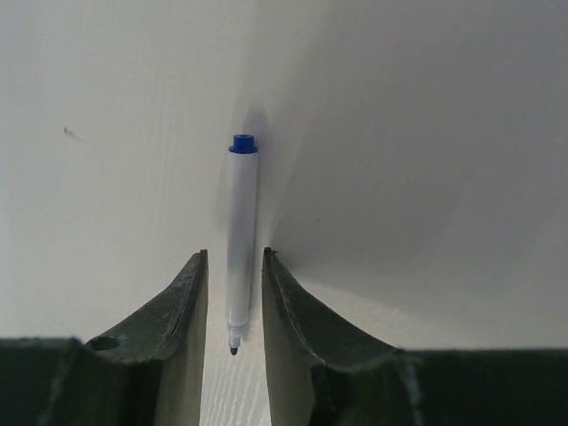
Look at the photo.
> Guess how far the point at [499, 83] is from the lens.
106 millimetres
> The point at [278, 271] further away than the point at [65, 115]? True or false?
false
> Compute the depth of the point at [510, 79] in camera coordinates.
105 millimetres
